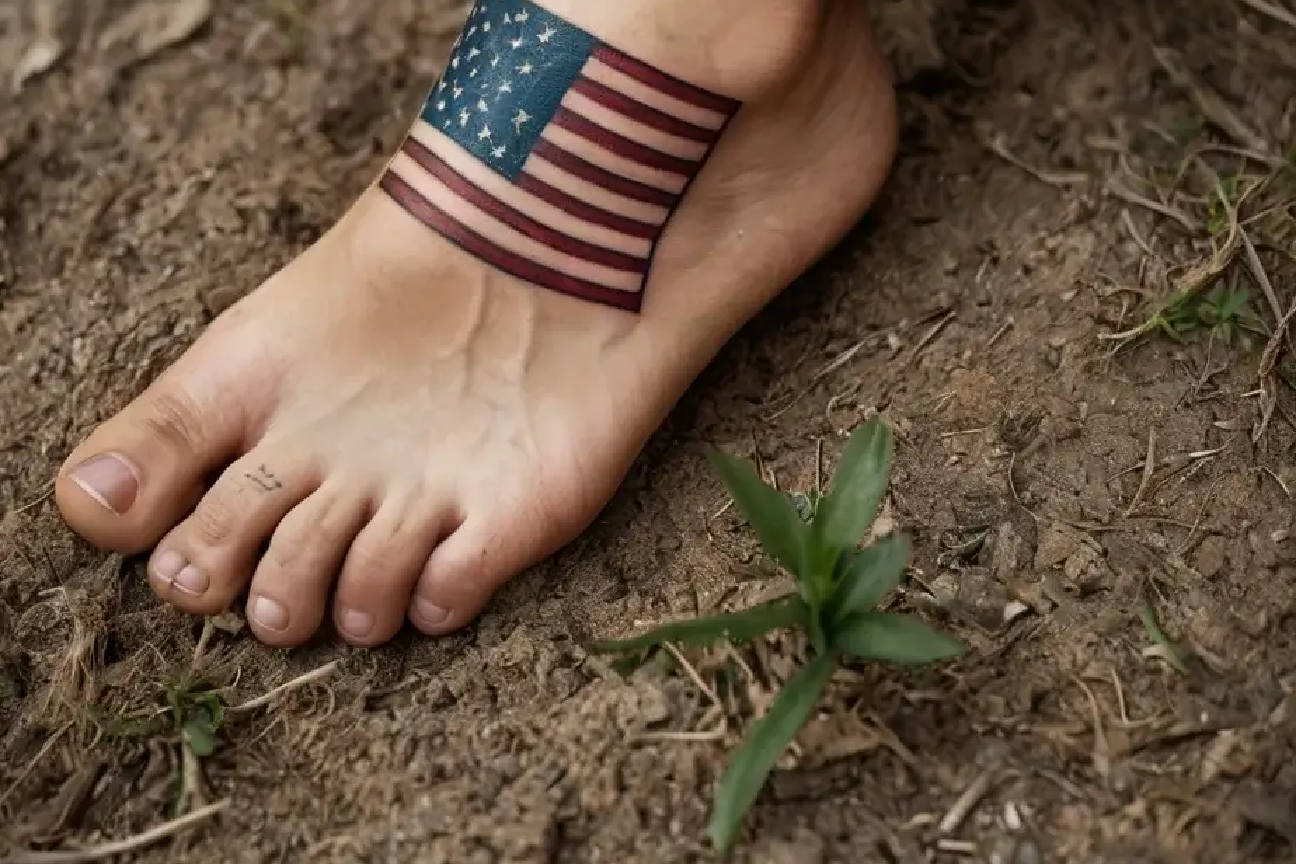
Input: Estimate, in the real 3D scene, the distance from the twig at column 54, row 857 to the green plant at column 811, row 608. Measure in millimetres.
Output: Around 160 mm.
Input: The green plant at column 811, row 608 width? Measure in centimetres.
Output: It's about 8.9 cm across.
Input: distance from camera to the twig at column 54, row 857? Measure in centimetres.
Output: 49.1 cm, roughly.
